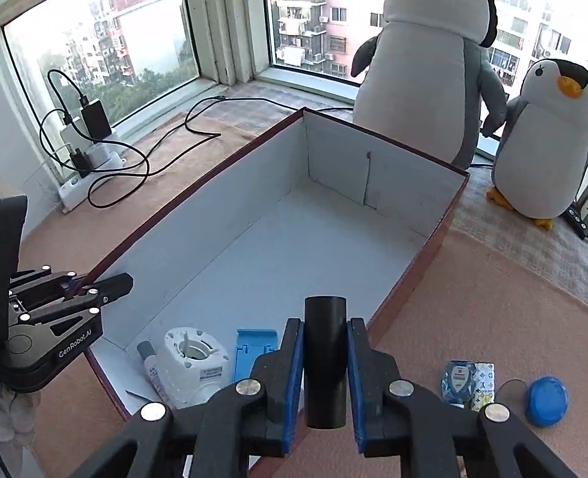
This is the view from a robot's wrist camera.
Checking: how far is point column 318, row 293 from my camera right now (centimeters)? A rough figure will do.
~29 cm.
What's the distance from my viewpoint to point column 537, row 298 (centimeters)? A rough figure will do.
~26 cm.
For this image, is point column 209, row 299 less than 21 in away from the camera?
Yes.
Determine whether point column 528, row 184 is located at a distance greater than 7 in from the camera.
Yes.
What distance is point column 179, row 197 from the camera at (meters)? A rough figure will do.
~0.25 m.
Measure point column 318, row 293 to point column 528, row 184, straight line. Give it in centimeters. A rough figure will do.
~29 cm.
